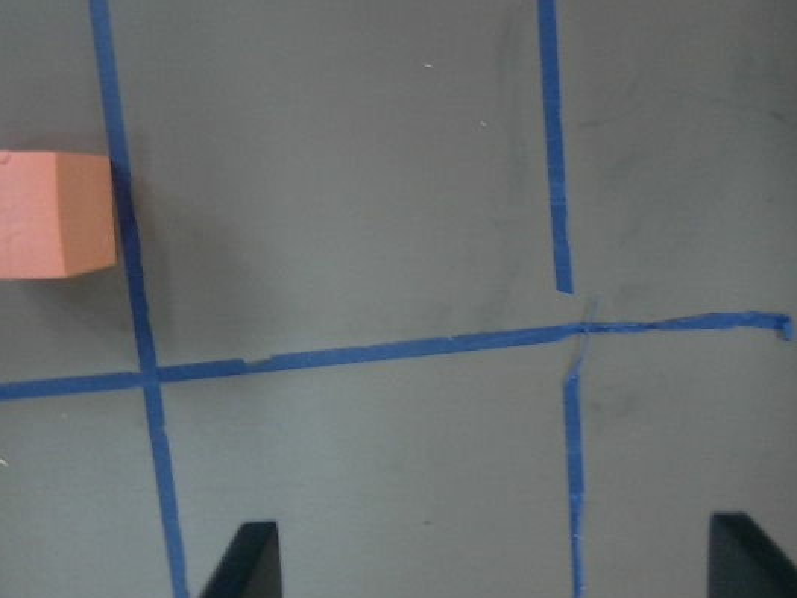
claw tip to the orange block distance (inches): 11.3
